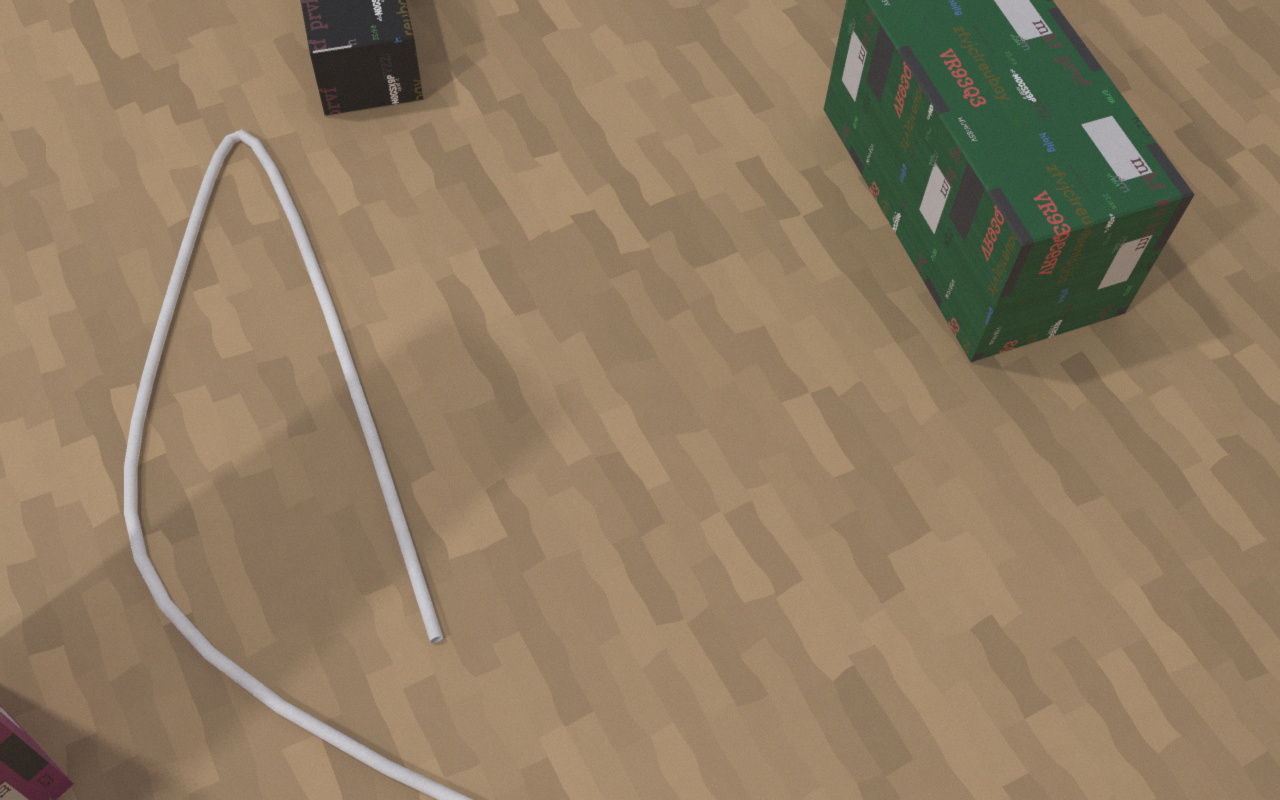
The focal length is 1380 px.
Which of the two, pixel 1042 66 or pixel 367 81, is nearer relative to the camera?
pixel 1042 66

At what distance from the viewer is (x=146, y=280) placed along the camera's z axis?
53.8 centimetres

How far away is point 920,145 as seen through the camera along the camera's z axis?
51.6cm

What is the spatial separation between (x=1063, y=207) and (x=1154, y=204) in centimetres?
3.2

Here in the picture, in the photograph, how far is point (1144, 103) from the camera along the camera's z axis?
0.603 meters

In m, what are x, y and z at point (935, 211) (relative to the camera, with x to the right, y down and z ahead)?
(0.112, -0.071, 0.520)

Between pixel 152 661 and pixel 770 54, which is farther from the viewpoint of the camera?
pixel 770 54

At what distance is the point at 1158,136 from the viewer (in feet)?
1.946

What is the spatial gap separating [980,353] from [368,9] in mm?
283

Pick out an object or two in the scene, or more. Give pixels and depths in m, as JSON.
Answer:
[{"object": "box", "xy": [1002, 163], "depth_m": 0.484}]

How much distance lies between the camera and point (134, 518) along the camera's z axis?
48.1cm

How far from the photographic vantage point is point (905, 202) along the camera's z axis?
1.782 ft

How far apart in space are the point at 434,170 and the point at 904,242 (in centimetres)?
19.5

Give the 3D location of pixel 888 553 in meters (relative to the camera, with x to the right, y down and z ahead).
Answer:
(0.088, 0.054, 0.488)

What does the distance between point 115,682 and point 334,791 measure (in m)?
0.084

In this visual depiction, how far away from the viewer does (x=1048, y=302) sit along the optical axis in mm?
510

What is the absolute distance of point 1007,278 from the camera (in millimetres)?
482

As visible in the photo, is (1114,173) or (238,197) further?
(238,197)
